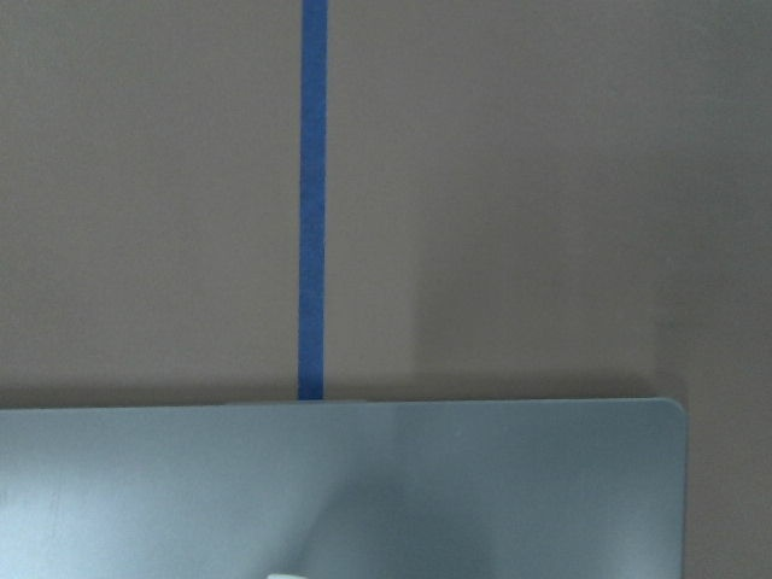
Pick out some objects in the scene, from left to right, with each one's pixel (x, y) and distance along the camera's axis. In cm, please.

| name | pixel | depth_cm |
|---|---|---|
| blue tape strip | [314, 62] | 22.0 |
| silver laptop | [534, 489] | 21.9 |

